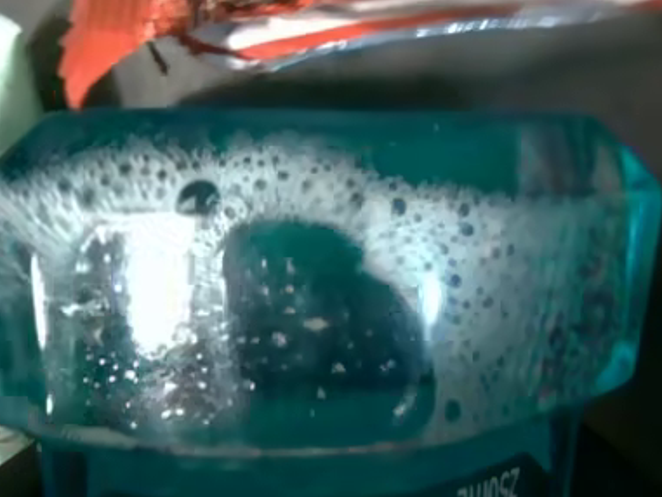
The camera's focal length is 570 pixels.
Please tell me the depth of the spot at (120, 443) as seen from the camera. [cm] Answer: About 5.7cm.
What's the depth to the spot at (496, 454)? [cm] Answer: About 6.0cm.
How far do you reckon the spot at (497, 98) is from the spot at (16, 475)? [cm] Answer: About 10.4cm.
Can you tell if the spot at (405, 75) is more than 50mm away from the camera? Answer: Yep.
